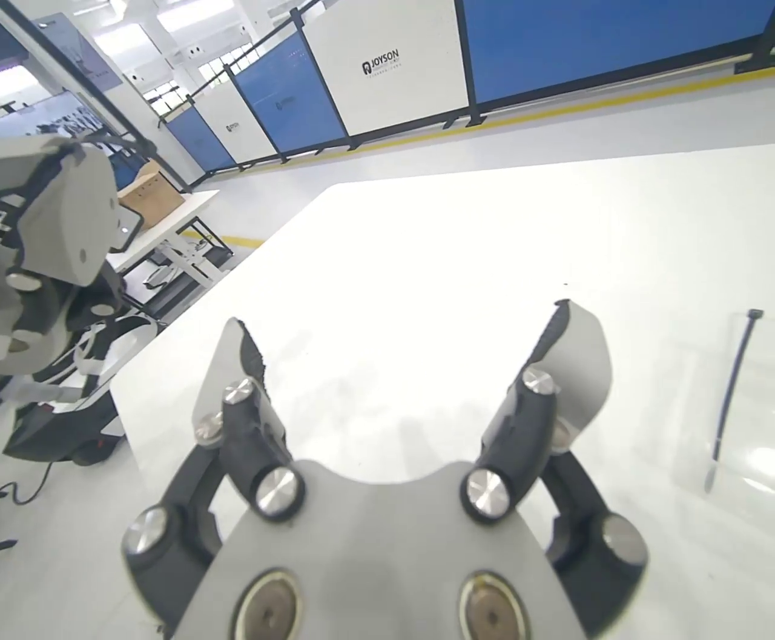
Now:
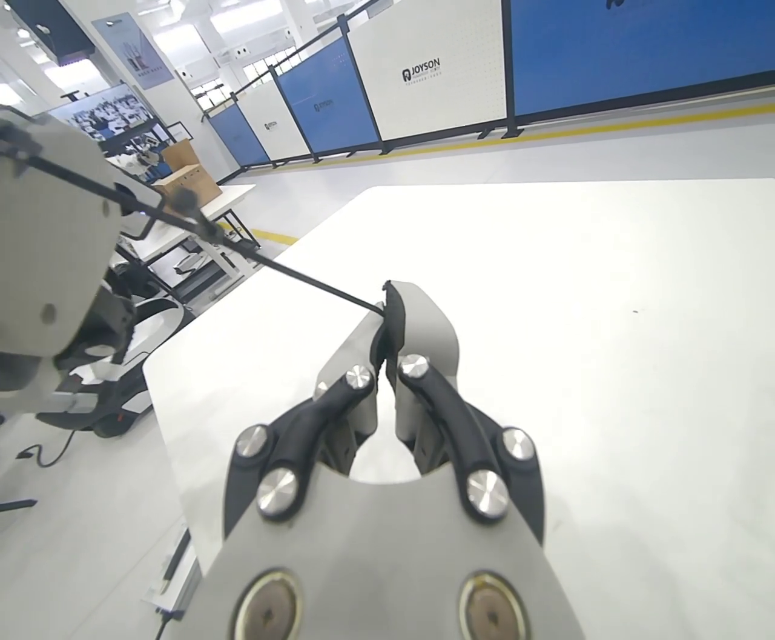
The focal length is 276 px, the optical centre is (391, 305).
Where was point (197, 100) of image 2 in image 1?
[151, 105]
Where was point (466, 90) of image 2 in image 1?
[427, 80]
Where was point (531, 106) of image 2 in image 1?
[491, 93]
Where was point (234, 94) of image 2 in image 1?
[190, 97]
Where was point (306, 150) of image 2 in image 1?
[273, 150]
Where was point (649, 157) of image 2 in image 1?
[604, 137]
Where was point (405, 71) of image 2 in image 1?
[365, 64]
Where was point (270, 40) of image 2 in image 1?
[224, 37]
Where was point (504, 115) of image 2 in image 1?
[466, 103]
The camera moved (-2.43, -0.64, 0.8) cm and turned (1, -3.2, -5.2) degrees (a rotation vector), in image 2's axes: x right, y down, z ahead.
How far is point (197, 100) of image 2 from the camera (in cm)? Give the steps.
Match in image 1: (151, 105)
Lens distortion: too large to triangulate
Estimated depth ~ 408.2 cm
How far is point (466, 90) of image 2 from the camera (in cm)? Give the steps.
Match in image 1: (427, 80)
Lens distortion: small
Without the rotation = (427, 80) rotated by (-1, 3.2, 5.2) degrees = (462, 90)
Shift in x = 462 - 466 = -4 px, too small to triangulate
Estimated depth ~ 208.7 cm
